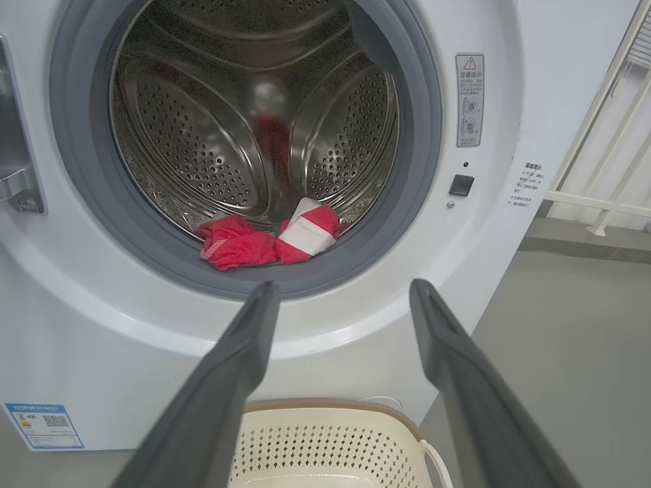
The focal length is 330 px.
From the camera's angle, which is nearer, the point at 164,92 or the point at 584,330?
the point at 164,92

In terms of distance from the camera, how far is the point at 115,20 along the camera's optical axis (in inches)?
9.69

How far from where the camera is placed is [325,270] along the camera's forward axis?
0.39m

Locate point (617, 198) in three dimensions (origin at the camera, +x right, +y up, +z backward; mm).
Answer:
(1392, 221, -1469)

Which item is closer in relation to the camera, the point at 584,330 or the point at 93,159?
the point at 93,159

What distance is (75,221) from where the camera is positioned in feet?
1.03

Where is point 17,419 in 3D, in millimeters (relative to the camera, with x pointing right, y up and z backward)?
(-398, -227, -413)

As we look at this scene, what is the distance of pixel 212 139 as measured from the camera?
0.66 metres

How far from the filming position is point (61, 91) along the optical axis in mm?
261

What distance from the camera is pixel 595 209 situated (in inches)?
62.69

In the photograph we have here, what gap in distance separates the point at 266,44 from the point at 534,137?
455mm

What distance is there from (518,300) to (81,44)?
3.997 feet

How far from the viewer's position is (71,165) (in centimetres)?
28.7

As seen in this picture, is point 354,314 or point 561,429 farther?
point 561,429

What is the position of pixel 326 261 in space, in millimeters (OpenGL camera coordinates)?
(2, -22, -400)

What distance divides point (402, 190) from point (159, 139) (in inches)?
20.68

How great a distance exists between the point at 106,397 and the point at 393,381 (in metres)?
0.38

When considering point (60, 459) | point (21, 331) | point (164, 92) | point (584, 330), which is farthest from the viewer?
point (584, 330)

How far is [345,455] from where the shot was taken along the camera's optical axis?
1.650 ft

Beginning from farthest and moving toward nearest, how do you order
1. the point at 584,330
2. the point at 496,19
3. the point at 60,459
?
the point at 584,330, the point at 60,459, the point at 496,19

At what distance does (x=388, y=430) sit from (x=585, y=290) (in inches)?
46.45

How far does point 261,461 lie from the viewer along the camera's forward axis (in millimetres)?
485

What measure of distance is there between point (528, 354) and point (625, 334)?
463 millimetres
